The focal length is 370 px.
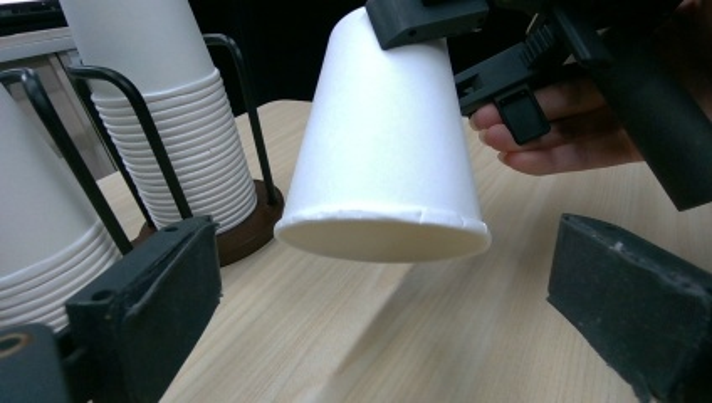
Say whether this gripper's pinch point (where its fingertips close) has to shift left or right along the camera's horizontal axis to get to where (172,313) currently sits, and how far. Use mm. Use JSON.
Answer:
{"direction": "left", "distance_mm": 46}

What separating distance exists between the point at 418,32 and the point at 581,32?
0.060 metres

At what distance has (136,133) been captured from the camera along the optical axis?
0.204m

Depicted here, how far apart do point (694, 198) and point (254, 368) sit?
20.3cm

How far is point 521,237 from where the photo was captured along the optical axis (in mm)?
234

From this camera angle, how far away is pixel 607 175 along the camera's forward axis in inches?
11.22

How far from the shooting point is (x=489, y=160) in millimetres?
325

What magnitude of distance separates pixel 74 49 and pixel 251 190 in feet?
4.373

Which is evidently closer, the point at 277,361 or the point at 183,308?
the point at 183,308

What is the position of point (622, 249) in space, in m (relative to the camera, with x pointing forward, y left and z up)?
(0.072, -0.053, -0.009)

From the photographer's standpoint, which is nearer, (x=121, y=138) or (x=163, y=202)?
(x=121, y=138)

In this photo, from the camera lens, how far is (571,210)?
0.829 feet

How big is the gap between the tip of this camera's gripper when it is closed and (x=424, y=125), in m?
0.036

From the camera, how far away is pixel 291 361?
0.175 metres

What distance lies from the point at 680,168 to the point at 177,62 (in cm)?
24.5

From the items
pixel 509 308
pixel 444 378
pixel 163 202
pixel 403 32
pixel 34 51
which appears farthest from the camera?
pixel 34 51

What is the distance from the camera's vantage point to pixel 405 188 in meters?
0.108

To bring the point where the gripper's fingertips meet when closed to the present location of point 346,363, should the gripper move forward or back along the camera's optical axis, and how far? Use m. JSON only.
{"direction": "forward", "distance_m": 0.058}

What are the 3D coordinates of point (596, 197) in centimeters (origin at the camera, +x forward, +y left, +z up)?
(26.2, -17.4, 0.3)

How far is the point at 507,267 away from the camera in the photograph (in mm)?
213

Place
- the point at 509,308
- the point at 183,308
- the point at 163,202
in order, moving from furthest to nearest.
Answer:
1. the point at 163,202
2. the point at 509,308
3. the point at 183,308

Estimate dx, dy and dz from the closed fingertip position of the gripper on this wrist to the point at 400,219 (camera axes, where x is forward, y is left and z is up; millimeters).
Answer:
(-9, -3, 3)

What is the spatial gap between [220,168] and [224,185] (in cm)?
1.2

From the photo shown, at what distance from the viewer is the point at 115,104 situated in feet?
0.645

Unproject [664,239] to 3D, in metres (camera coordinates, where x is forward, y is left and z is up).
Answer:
(0.219, -0.187, -0.023)
